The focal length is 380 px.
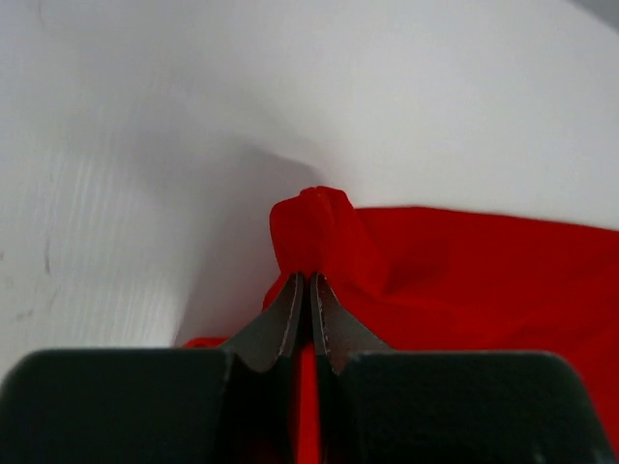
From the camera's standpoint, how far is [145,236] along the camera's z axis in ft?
0.626

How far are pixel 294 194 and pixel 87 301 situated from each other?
11.9cm

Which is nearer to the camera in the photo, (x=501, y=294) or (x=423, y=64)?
(x=423, y=64)

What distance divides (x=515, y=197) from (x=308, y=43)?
0.161m

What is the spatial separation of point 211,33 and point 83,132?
0.249 ft

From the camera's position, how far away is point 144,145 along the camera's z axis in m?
0.182

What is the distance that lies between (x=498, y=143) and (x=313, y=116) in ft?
0.388

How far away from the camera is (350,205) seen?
0.647 ft

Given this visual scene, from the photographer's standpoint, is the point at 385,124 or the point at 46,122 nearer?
the point at 46,122

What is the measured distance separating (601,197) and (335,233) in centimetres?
21.1

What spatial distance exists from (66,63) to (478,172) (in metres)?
0.225

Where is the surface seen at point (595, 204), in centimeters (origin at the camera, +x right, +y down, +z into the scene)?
(19.8, -2.4, 26.2)

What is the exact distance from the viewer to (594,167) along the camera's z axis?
0.836 ft

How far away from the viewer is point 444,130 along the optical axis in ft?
0.723

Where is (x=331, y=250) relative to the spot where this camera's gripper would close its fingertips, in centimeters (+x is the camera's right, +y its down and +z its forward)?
(1.0, -1.1, 2.2)

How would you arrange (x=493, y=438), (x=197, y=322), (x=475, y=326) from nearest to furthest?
1. (x=493, y=438)
2. (x=197, y=322)
3. (x=475, y=326)

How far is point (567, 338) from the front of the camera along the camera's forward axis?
0.264 m

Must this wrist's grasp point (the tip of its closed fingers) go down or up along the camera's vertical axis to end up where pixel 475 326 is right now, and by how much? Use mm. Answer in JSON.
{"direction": "down", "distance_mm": 39}

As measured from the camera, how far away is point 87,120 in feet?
0.571

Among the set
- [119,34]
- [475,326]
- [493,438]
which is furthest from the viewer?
[475,326]

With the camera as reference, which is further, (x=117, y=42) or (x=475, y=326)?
(x=475, y=326)

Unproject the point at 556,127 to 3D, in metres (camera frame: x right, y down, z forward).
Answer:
(0.157, -0.071, 0.240)

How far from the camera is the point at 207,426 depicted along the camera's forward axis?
3.1 centimetres

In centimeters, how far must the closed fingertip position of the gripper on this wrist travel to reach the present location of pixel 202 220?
7.7

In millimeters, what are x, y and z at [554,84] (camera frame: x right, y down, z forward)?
(151, -95, 233)

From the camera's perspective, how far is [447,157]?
0.224 meters

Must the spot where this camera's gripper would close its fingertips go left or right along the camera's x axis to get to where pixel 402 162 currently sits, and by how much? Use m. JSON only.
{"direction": "right", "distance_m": 0.054}
